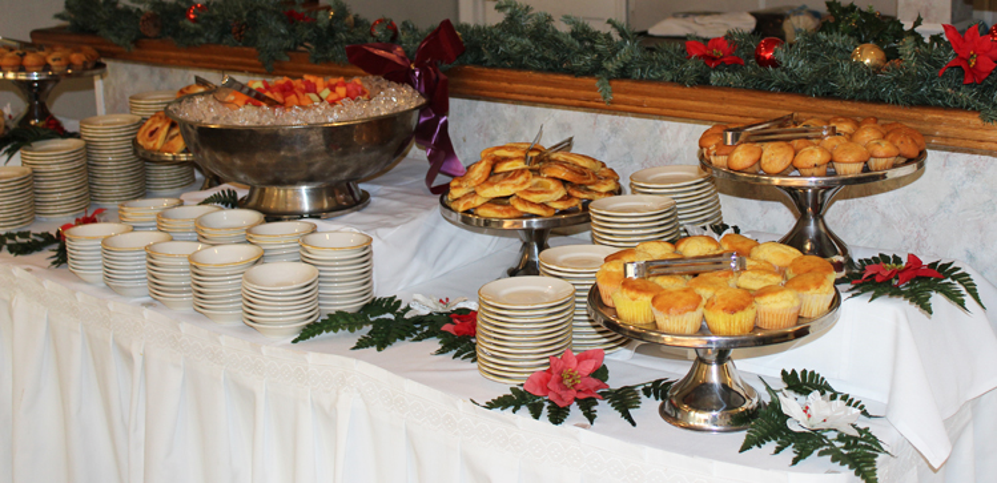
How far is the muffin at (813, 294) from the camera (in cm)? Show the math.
Edge pixels: (784, 286), (834, 286)
Real size ≈ 5.8 cm
Apparent size = 834 - 784 = 50 px
Focal length ≈ 890 px
Depth = focal length * real size / apparent size = 890 * 5.8 / 50 = 103.2 cm
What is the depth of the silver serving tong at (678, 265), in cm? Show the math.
Edge pixels: (624, 269), (745, 261)
Real size ≈ 15.3 cm
Apparent size = sqrt((745 - 624)^2 + (269 - 261)^2) = 121 px
Depth = focal length * real size / apparent size = 890 * 15.3 / 121 = 112.5 cm
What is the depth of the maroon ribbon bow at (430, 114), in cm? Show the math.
Edge pixels: (350, 44), (442, 192)
Real size ≈ 37.2 cm
Apparent size = sqrt((442 - 350)^2 + (192 - 44)^2) = 174 px
Depth = focal length * real size / apparent size = 890 * 37.2 / 174 = 190.3 cm
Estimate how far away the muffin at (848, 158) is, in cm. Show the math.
Edge pixels: (831, 157), (869, 157)
Real size ≈ 5.4 cm
Apparent size = 869 - 831 = 38 px
Depth = focal length * real size / apparent size = 890 * 5.4 / 38 = 126.5 cm
